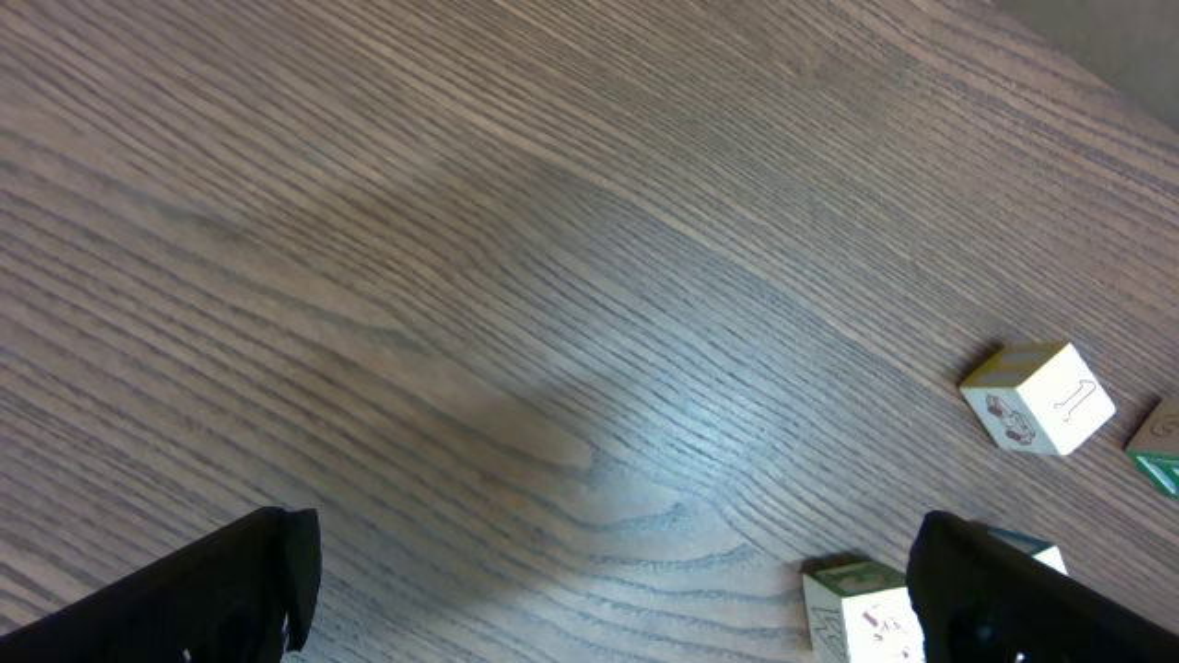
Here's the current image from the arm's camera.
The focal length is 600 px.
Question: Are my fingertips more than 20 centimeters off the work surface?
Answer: No

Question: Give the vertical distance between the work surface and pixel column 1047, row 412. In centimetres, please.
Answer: Approximately 3.0 centimeters

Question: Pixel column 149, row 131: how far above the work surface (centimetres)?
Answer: Approximately 0.0 centimeters

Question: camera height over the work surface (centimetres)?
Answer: Approximately 22.0 centimeters

